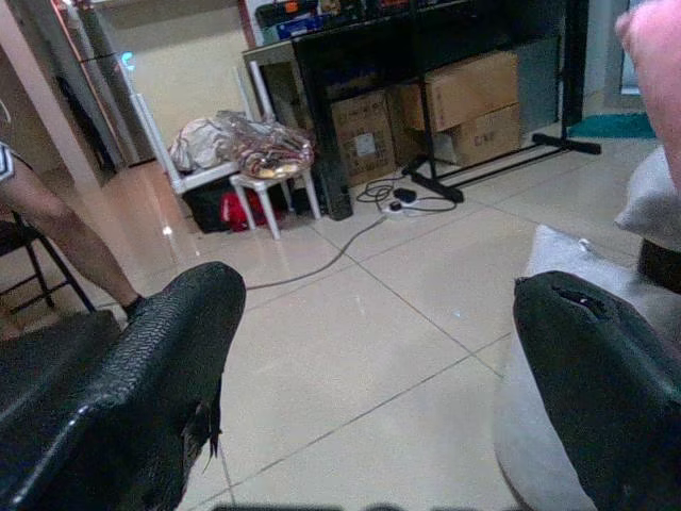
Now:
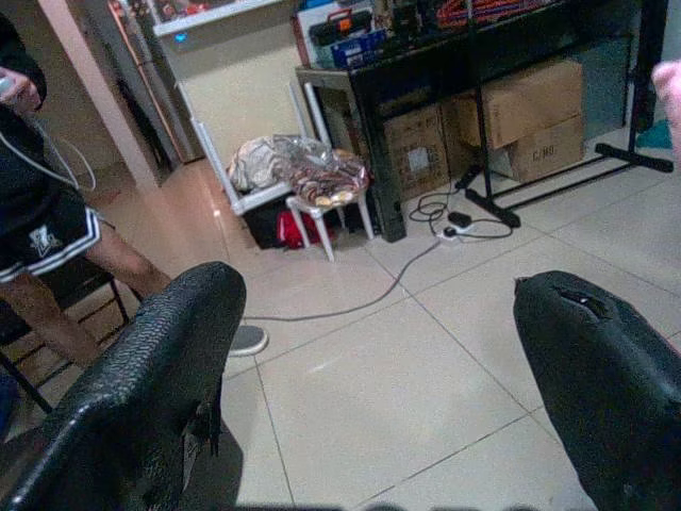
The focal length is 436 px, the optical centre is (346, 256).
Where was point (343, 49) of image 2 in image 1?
[289, 29]
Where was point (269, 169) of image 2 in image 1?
[213, 149]
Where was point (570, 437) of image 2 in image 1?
on the gripper
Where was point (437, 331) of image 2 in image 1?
[382, 291]
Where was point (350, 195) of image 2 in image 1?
[295, 167]
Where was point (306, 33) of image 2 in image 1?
[253, 15]
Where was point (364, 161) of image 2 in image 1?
[309, 136]
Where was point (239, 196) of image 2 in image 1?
[181, 176]
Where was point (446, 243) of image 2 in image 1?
[392, 217]
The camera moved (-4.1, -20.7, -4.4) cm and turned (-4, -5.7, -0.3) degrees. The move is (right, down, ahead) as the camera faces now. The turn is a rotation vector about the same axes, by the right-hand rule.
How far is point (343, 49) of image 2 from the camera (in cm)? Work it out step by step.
Match in image 1: (289, 29)
Lens distortion: small
Without the rotation = (289, 29) rotated by (4, 5.7, 0.3) degrees = (333, -9)
Disparity in y = -9 - 49 = -58 px
Pixels from centre = -9 - 256 = -265 px
Depth = (focal length × move down - pixels from centre × move ahead) / disparity = (436 × (-20.7) - (-265) × (-4.4)) / (-58) = (-9025.2 - 1166) / (-58) = -10191.2 / (-58) = 175.7 cm
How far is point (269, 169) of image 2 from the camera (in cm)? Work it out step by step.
Match in image 1: (213, 149)
Lens distortion: small
Without the rotation = (213, 149) rotated by (4, 5.7, 0.3) degrees = (258, 119)
Disparity in y = 119 - 169 = -50 px
Pixels from centre = 119 - 256 = -137 px
Depth = (focal length × move down - pixels from centre × move ahead) / disparity = (436 × (-20.7) - (-137) × (-4.4)) / (-50) = (-9025.2 - 602.8) / (-50) = -9628 / (-50) = 192.6 cm
